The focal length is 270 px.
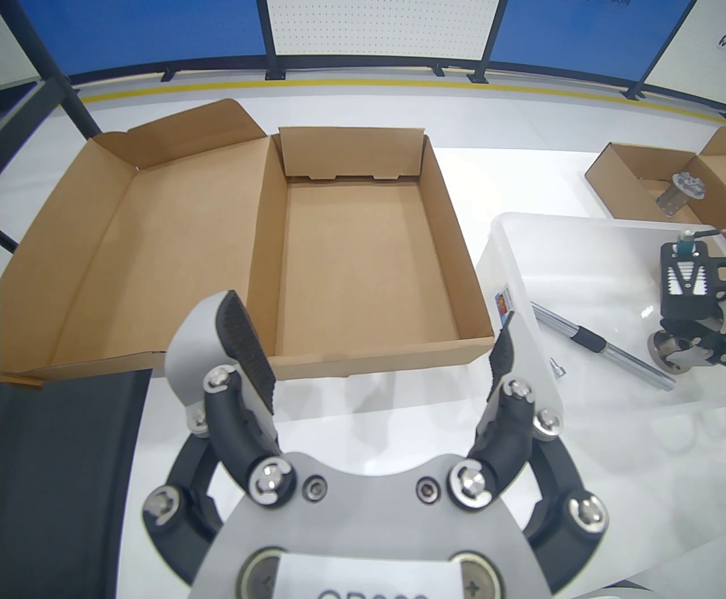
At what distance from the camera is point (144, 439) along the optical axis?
9.40 inches

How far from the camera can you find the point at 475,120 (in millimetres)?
1430

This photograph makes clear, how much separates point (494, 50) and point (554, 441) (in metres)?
2.31

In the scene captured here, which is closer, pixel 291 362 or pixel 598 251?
pixel 291 362

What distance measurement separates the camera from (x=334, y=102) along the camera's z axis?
4.942ft

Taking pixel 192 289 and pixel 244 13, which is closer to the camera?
pixel 192 289

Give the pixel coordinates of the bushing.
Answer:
(665, 348)

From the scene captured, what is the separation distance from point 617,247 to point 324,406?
383 millimetres

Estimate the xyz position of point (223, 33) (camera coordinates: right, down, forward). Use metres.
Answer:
(-0.690, -1.347, 1.262)

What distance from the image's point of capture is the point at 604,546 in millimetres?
211

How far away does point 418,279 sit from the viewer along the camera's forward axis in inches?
12.80

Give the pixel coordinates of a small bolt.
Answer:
(558, 369)

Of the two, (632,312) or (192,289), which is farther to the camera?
(632,312)

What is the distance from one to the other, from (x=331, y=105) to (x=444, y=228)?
1.59 m

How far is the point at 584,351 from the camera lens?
30.1 centimetres

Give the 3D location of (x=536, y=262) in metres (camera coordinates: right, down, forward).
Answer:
(0.217, -0.048, 0.328)

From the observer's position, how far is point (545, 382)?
0.09 m

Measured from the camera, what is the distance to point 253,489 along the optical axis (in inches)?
2.39

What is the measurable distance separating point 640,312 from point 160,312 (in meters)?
0.55
